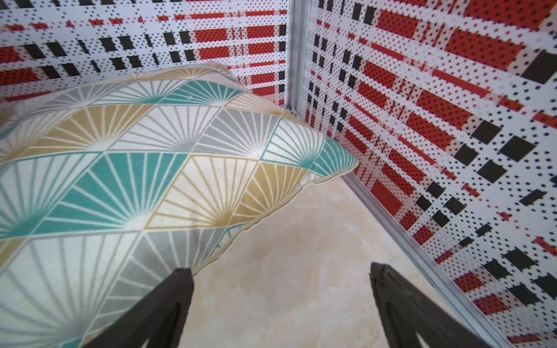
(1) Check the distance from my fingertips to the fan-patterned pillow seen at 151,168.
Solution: 15.9 cm
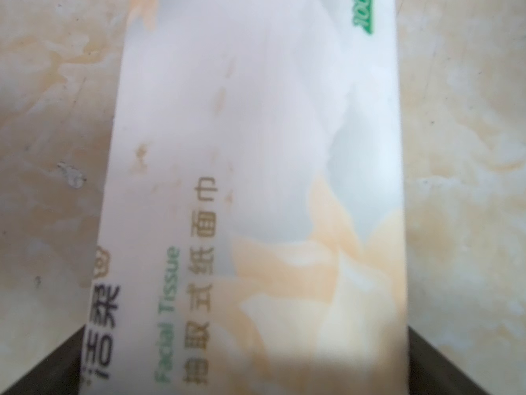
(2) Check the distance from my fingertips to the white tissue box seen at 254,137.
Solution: 6.3 cm
